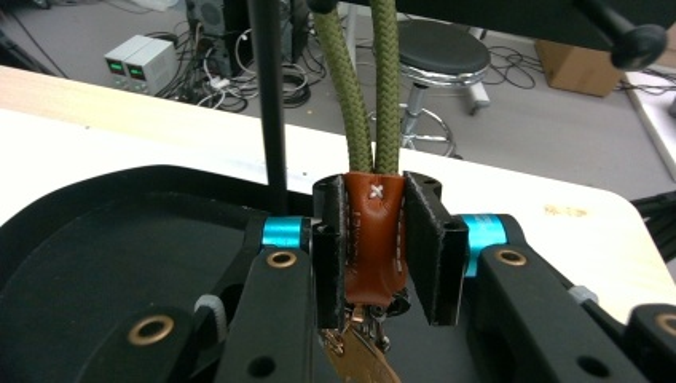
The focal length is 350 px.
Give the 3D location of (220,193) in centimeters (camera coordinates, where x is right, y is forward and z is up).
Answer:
(-8.4, 25.2, -0.1)

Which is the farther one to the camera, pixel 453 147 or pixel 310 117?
pixel 310 117

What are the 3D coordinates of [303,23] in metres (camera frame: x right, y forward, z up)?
(-0.162, 1.702, 0.835)

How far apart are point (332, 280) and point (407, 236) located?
0.093ft

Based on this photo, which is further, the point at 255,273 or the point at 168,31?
the point at 168,31

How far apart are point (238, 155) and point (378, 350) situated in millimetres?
244

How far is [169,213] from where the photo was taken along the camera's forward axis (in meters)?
0.25

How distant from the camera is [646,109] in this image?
1.63 meters

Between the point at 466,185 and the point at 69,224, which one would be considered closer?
the point at 69,224

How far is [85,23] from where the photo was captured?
1746 mm

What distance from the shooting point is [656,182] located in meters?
1.34

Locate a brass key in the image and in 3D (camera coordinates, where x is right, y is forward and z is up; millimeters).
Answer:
[362, 359], at (8, 106, -52)

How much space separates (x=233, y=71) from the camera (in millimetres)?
1552

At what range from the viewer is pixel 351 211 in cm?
9.6

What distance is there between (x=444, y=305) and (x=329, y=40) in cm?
7.2

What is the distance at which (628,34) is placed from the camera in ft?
0.24

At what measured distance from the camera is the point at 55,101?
340 millimetres

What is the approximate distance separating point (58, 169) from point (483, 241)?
304mm
